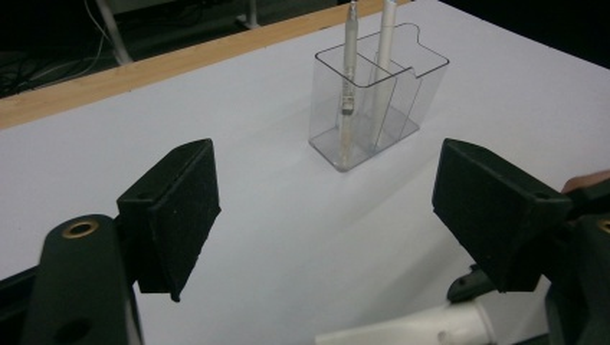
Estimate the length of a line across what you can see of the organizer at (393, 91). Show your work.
Physical size ≈ 14.7 cm
Edge pixels: (309, 125), (435, 52)
Size in the image = √((435 − 309)² + (125 − 52)²) = 146 px
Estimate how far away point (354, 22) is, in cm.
27.0
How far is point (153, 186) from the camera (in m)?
0.075
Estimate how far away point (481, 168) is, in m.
0.084
